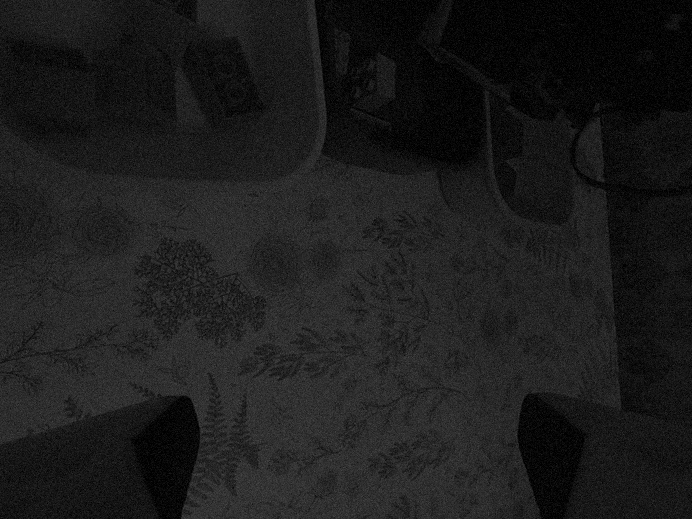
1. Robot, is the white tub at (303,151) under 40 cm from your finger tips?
yes
